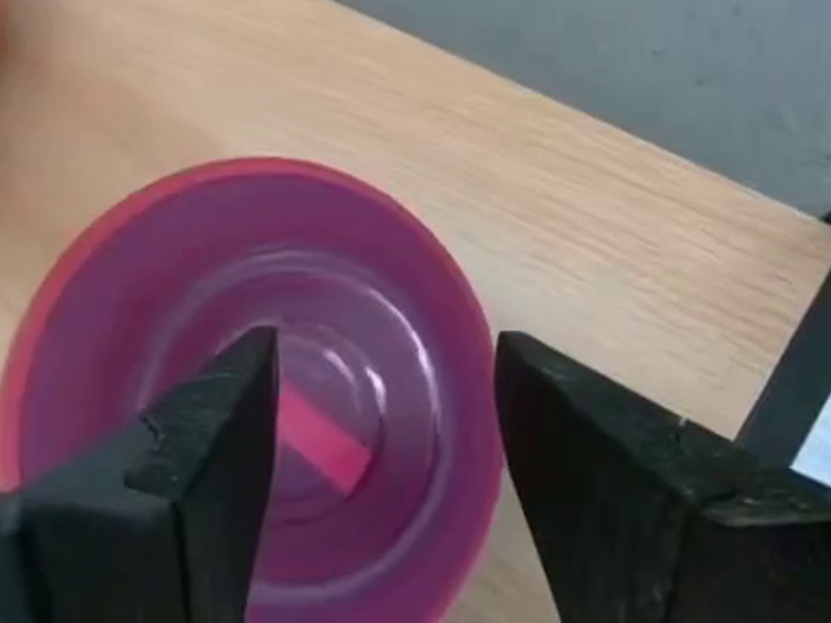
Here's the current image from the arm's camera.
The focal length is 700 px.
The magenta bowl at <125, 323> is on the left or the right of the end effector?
left
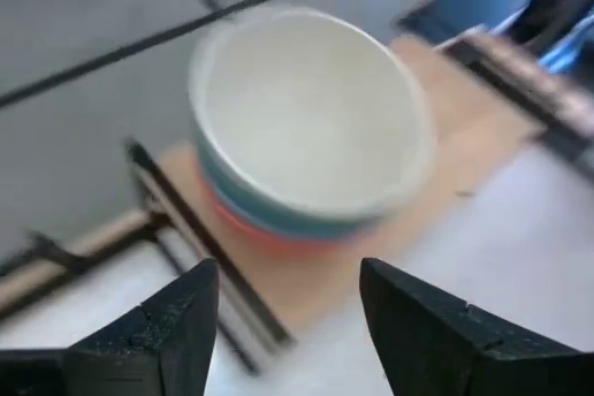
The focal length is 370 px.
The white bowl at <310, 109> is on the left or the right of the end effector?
right
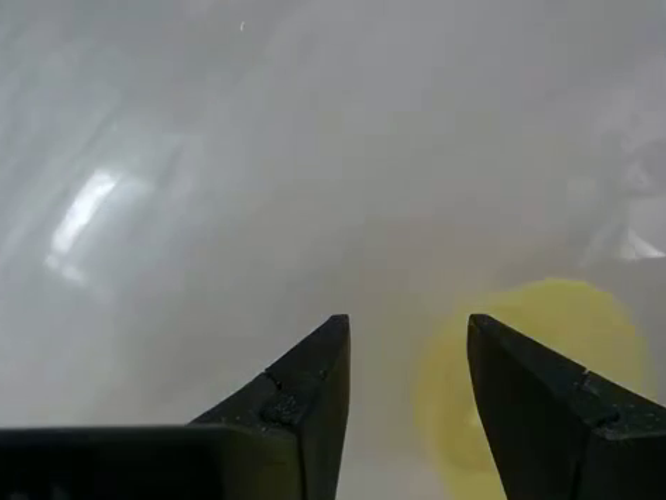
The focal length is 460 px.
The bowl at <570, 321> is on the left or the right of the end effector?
right
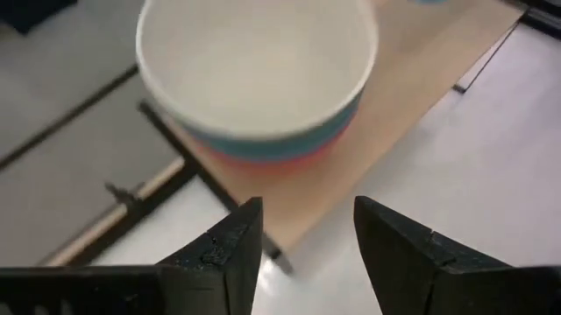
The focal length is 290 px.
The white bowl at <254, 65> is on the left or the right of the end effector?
left
